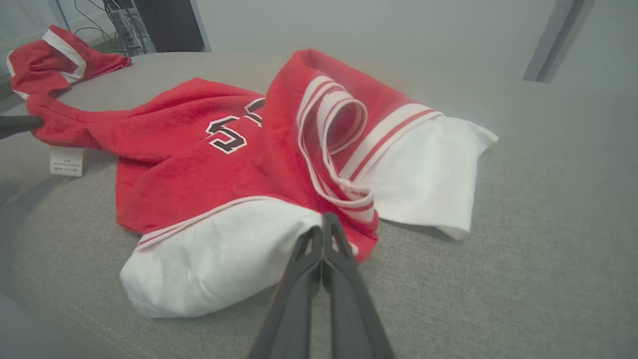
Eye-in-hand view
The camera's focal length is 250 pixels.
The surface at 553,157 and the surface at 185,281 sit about 303mm from each other.
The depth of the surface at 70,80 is 419mm.
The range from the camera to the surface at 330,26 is 680mm.
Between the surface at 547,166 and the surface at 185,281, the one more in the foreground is the surface at 185,281.
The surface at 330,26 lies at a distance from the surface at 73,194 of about 710mm.
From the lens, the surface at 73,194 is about 231mm away.
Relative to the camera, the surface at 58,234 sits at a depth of 211mm.
